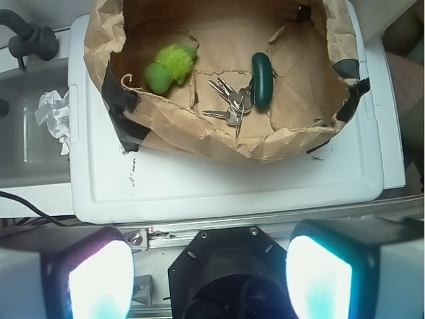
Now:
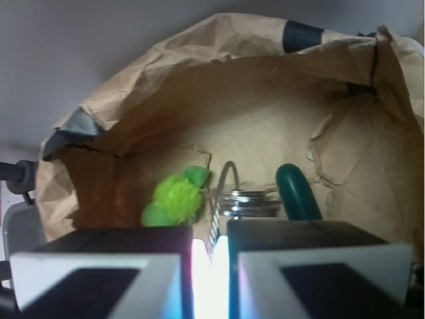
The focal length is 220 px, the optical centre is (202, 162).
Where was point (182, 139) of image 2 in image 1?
[179, 28]
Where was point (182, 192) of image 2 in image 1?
[180, 55]
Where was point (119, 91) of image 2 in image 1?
out of view
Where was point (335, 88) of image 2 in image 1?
[289, 16]
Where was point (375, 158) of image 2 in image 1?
[304, 64]
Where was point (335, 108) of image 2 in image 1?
[286, 25]
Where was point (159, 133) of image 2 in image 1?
[161, 19]
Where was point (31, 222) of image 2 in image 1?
[18, 88]
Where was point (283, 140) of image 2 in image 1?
[250, 43]
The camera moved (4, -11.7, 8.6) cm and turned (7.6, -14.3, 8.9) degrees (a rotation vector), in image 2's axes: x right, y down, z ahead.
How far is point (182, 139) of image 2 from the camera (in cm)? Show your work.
Same point in image 1: (179, 28)
Lens distortion: small
Without the rotation = (179, 28) rotated by (-7.6, 14.3, -8.9) degrees = (217, 66)
Parallax in y = 66 − 139 = -73 px
Pixels from centre = 66 − 162 = -96 px
Depth = (focal length × move down − pixels from centre × move ahead) ÷ parallax = (220 × (-11.7) − (-96) × 8.6) ÷ (-73) = (-2574 − (-825.6)) ÷ (-73) = -1748.4 ÷ (-73) = 24.0 cm
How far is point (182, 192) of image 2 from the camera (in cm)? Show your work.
Same point in image 1: (180, 55)
Lens distortion: small
Without the rotation = (180, 55) rotated by (-7.6, 14.3, -8.9) degrees = (221, 89)
Parallax in y = 89 − 192 = -103 px
Pixels from centre = 89 − 162 = -73 px
Depth = (focal length × move down − pixels from centre × move ahead) ÷ parallax = (220 × (-11.7) − (-73) × 8.6) ÷ (-103) = (-2574 − (-627.8)) ÷ (-103) = -1946.2 ÷ (-103) = 18.9 cm
